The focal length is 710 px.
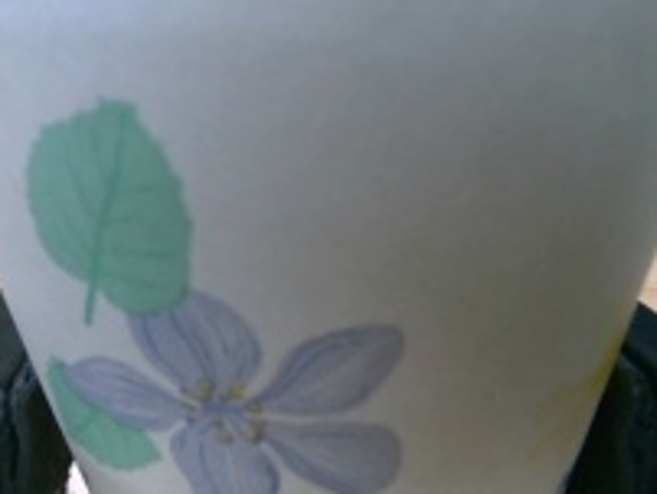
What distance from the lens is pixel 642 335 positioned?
0.270 feet

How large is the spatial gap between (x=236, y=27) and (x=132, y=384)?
0.030m

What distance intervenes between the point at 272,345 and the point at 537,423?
0.084 ft

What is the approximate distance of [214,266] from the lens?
0.149 ft

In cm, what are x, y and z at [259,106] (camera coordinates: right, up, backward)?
(-0.4, 0.8, -3.9)

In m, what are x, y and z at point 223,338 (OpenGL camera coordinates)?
(-0.007, -0.006, -0.049)

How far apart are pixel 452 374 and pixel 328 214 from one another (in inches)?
0.68

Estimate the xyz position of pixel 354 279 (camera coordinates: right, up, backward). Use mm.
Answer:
(1, -2, -46)

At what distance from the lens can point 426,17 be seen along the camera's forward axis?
0.037 metres

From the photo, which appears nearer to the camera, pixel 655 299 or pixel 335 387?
pixel 335 387

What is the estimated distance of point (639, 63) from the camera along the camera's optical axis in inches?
1.66

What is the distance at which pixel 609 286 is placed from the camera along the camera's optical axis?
55mm

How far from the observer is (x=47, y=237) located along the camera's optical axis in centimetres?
4.7

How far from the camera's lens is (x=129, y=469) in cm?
6.1

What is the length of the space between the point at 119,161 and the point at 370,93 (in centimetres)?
1.5

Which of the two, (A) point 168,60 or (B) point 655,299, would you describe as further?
(B) point 655,299

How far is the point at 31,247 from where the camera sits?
0.049 m

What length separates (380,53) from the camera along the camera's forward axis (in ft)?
0.122
